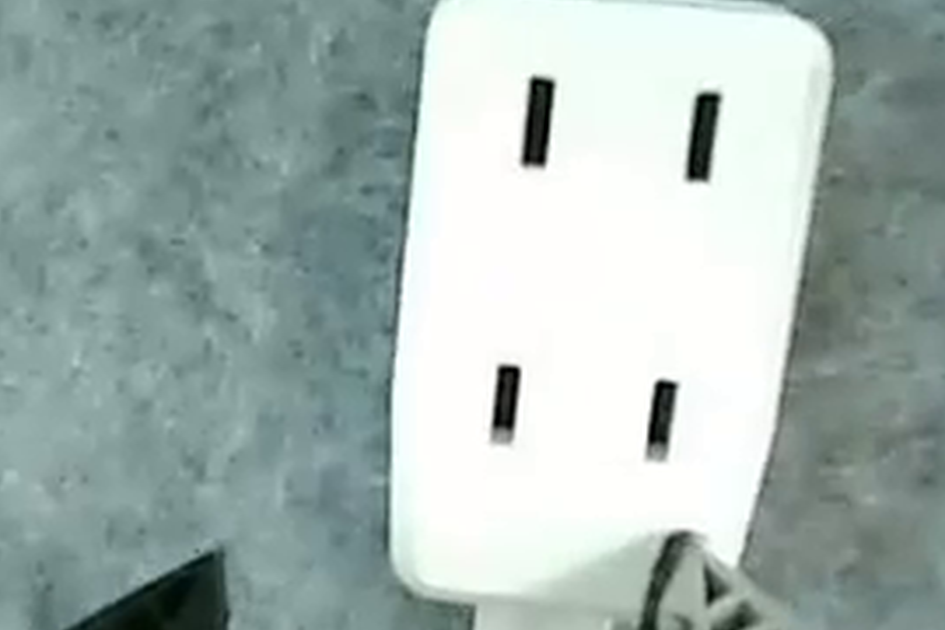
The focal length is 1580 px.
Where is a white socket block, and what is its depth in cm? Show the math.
Location: (610, 299)
Opposite edges: (402, 279), (791, 322)
Size in pixels = √((791 − 402)² + (322 − 279)²) = 391 px
True size ≈ 2.9 cm
Distance from the camera = focal length × true size ÷ size in pixels = 1580 × 2.9 ÷ 391 = 11.7 cm
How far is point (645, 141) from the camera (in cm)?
11.6
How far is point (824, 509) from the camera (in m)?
0.145
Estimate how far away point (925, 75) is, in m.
0.132
